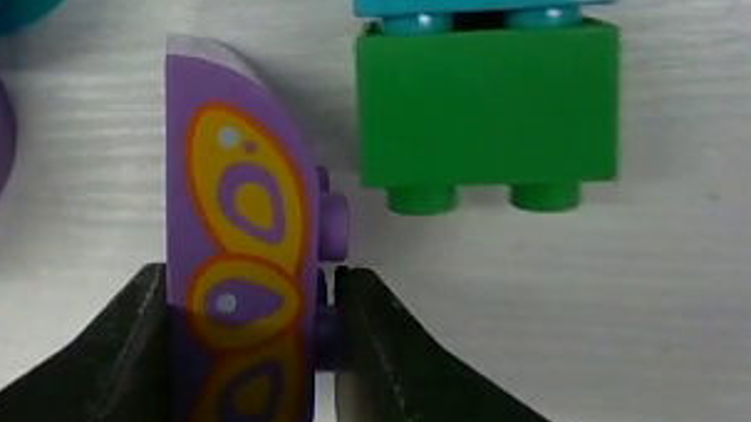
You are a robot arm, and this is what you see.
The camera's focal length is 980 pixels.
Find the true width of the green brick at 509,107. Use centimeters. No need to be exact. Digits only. 2
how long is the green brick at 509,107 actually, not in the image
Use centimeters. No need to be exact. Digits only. 3
